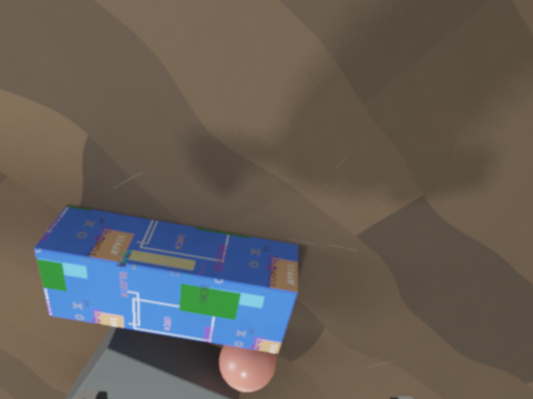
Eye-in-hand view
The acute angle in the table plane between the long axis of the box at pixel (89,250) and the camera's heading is 85 degrees.
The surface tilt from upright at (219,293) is 90 degrees.
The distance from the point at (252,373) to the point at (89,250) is 13 cm.
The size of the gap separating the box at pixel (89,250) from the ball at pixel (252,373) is 2 cm.
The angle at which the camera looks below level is 55 degrees.
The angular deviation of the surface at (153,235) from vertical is 0 degrees.
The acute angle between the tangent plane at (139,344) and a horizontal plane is 90 degrees.
